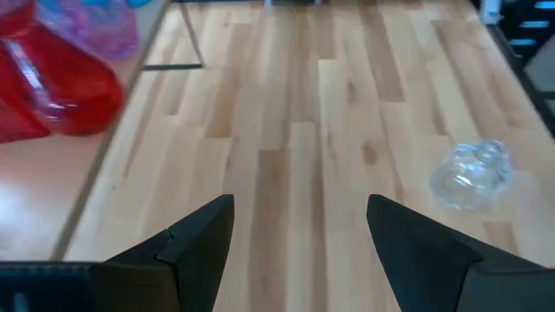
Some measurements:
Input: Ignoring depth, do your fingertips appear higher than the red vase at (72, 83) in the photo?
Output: No.
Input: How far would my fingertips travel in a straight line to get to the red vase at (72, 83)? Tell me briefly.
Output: That's about 20.3 centimetres.
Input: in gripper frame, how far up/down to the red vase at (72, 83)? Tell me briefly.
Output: Move the gripper 3.7 centimetres up.
